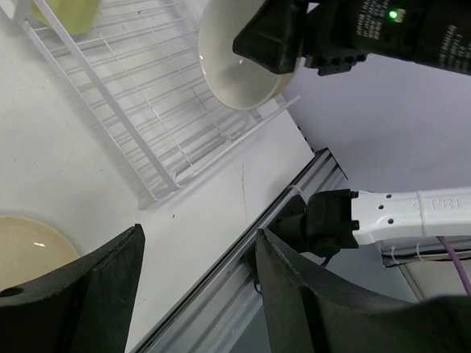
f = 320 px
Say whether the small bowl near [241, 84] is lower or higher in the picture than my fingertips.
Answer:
The small bowl near [241, 84] is higher in the picture.
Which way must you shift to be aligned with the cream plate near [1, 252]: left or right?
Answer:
The cream plate near [1, 252] lies to the gripper's left.
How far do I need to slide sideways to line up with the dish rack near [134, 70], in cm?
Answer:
To be in line with the dish rack near [134, 70], the fingertips should slide 11.5 centimeters left.
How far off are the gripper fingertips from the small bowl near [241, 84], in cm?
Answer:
Straight-line range from the fingertips to the small bowl near [241, 84]: 23.2 centimeters.
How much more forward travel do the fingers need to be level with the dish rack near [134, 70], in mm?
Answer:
In the gripper's forward direction, the gap from the tips to the dish rack near [134, 70] measures 366 millimeters.
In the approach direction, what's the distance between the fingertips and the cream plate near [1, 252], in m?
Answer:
Along where the gripper points, the separation between its tips and the cream plate near [1, 252] is 0.072 meters.
